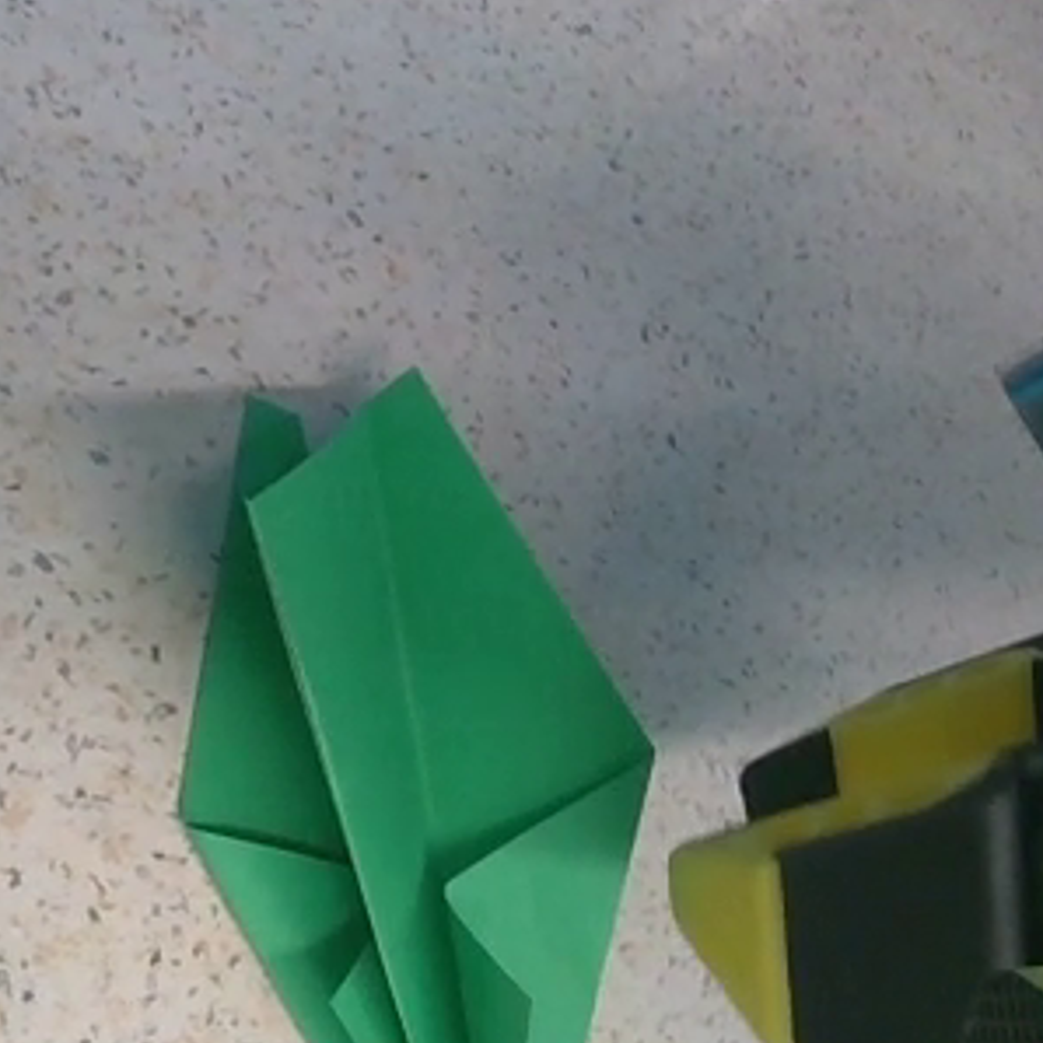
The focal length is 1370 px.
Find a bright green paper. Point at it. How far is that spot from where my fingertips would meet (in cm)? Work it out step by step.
Where the fingertips would meet: pixel (378, 1034), depth ≈ 9.3 cm
Bright green paper: pixel (418, 754), depth ≈ 28.9 cm
Forward = object depth − fingertip depth = 28.9 − 9.3 = 19.6 cm
Right of the fingertips ≈ 1.1 cm
Down from the fingertips ≈ 1.2 cm
Distance = √(forward² + right² + down²) = √(19.6² + 1.1² + 1.2²) = 19.7 cm
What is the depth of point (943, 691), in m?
0.269
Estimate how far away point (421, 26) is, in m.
0.369
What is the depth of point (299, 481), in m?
0.264
